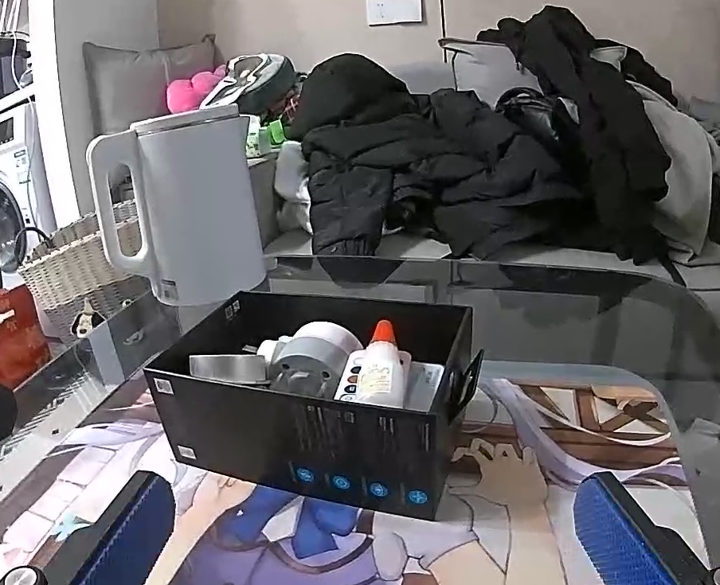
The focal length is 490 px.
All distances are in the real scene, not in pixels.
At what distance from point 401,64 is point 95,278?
103.9 centimetres

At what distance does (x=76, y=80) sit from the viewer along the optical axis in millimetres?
1192

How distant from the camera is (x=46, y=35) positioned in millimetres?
1071

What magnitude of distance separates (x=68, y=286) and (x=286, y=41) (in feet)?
3.28

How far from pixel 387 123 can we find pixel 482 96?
0.759 feet

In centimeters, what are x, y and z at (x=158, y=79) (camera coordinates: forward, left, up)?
(131.3, 61.8, 66.5)

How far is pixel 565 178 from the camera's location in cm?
83.1

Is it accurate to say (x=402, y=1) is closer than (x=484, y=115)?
No

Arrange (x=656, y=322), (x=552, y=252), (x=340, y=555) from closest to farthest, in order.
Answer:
(x=340, y=555), (x=656, y=322), (x=552, y=252)

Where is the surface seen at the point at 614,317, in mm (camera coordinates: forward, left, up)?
(444, -255, -21)

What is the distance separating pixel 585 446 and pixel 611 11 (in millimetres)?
1394

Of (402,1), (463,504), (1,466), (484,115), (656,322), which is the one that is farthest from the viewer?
(402,1)

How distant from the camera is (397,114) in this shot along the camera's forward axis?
1.12 metres

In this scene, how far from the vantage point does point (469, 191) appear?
35.49 inches

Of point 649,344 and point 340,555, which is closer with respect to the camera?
point 340,555

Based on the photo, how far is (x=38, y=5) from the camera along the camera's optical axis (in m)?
1.04

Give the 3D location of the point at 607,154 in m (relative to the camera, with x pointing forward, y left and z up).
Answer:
(0.757, -0.429, 0.253)

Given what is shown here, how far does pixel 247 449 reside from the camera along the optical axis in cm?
25.7

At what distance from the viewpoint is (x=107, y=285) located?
106.7 cm

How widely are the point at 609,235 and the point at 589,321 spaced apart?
461 millimetres

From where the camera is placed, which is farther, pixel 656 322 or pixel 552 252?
pixel 552 252

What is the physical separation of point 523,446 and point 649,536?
221 millimetres

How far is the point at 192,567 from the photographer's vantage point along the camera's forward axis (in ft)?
0.69
